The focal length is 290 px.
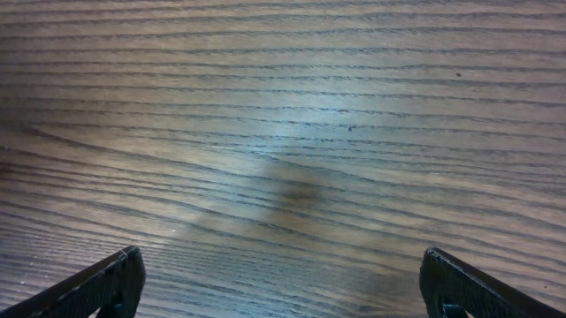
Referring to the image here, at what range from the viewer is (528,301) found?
0.198 ft

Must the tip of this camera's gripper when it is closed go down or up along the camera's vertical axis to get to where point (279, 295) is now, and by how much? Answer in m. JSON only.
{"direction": "down", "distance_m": 0.038}

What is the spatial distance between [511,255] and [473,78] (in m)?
0.096

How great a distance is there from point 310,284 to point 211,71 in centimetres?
12.7

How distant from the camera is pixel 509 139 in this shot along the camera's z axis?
0.496 ft

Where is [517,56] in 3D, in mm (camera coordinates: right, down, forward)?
(128, -55, 154)

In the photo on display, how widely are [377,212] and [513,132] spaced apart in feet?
0.277

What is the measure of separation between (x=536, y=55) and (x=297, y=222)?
0.515 ft

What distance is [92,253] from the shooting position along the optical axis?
0.156 meters

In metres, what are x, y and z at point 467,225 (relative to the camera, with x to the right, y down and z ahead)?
(0.098, 0.036, 0.149)

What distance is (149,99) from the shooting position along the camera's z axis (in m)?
0.160

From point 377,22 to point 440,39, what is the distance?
0.117 feet

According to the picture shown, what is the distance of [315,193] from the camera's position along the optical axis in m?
0.153

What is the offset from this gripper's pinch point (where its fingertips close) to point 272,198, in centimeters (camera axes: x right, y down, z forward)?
(-0.4, -1.3, 5.9)

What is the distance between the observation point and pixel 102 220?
156 millimetres

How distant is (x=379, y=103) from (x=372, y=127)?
0.045ft

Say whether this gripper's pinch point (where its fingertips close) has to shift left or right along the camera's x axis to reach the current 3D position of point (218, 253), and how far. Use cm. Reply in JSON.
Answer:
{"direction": "left", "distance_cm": 3.3}

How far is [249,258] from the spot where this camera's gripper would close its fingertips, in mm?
63

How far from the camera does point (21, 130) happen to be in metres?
0.161

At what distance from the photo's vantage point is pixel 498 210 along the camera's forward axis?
149mm

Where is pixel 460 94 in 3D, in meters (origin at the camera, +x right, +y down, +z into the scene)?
(0.097, -0.034, 0.154)

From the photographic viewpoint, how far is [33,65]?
163 mm
